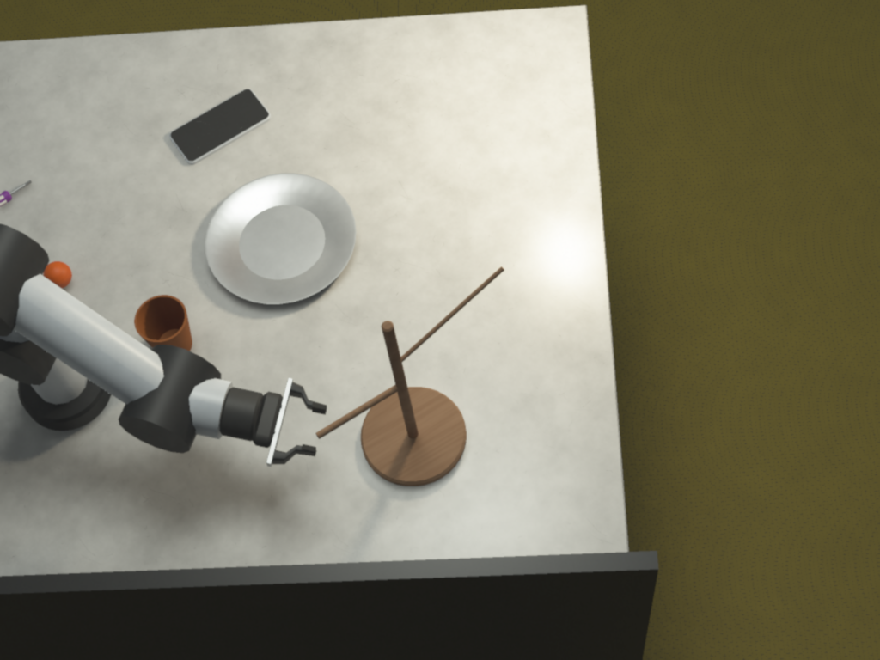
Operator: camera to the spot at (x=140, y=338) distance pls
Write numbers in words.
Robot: Two hundred three centimetres
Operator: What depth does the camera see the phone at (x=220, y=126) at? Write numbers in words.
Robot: Two hundred eighteen centimetres
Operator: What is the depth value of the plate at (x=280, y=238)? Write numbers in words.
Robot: Two hundred eight centimetres
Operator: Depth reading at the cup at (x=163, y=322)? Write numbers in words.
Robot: Two hundred one centimetres
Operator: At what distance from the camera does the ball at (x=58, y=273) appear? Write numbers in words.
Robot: Two hundred five centimetres
